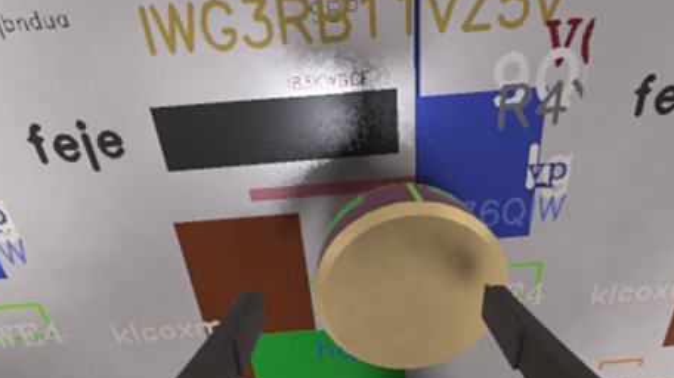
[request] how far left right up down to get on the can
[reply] The offset is 0.014 m to the right and 0.006 m up.
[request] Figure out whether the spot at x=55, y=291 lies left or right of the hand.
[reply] The answer is left.
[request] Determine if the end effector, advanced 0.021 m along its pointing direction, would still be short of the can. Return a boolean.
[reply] False
